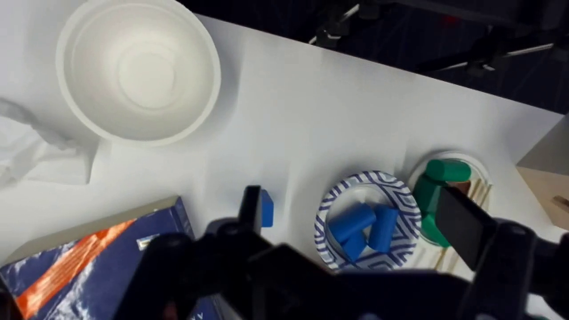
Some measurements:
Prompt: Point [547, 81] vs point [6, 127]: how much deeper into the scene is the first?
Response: That's about 1.059 m.

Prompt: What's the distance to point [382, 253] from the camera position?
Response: It's 0.467 m away.

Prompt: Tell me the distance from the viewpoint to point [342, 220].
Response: 0.444 m, roughly.

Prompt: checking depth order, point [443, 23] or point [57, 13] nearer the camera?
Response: Pretty sure it's point [57, 13].

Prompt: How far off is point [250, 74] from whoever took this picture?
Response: Somewhere near 0.412 m.

